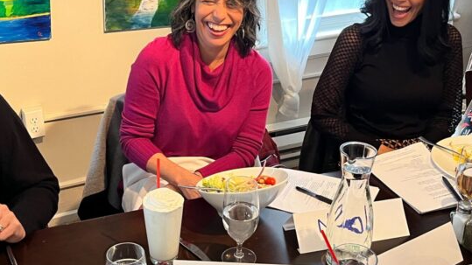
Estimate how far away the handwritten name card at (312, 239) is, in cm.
137.1
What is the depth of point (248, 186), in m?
1.42
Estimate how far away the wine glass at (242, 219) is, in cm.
125.5
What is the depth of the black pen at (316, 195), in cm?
150.9
